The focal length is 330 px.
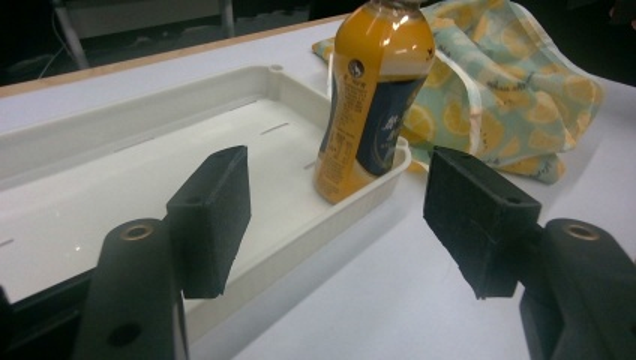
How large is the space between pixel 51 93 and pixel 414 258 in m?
0.397

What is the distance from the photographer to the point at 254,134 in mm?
320

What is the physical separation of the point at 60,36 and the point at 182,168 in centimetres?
172.6

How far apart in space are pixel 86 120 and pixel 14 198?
7.5 cm

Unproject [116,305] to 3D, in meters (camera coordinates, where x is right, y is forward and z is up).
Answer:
(-0.033, 0.053, -0.021)

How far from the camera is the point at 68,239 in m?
0.215

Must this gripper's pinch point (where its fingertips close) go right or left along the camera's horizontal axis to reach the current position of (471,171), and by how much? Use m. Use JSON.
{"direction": "right", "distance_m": 0.037}

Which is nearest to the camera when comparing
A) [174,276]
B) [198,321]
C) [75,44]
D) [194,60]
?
[174,276]

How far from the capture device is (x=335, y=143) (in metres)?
0.231

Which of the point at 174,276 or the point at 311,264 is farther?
the point at 311,264

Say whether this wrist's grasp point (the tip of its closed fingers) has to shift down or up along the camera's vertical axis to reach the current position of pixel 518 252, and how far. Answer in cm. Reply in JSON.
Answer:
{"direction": "down", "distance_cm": 2.2}

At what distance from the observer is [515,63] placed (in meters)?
0.380

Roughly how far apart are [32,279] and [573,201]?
0.419 metres

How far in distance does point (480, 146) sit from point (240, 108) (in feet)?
0.776

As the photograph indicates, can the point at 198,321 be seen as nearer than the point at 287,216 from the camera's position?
Yes

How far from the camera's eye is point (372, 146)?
0.218 metres

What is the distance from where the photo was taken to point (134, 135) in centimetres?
29.1

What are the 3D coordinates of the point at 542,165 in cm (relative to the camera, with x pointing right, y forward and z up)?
(21.0, 30.3, 1.4)

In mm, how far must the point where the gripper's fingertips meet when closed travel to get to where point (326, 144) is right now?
135

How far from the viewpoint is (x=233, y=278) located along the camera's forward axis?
6.77 inches

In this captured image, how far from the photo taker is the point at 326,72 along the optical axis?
0.443m

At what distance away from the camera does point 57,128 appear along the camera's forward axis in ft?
0.824

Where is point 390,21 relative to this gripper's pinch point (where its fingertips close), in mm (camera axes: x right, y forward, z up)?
(34, 67, 81)

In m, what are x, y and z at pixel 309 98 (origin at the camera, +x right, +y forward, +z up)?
(-0.008, 0.329, 0.083)

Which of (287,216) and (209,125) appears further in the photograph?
(209,125)

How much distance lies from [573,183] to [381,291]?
0.791ft

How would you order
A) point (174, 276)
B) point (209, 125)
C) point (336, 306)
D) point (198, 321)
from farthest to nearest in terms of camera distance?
point (209, 125), point (336, 306), point (198, 321), point (174, 276)
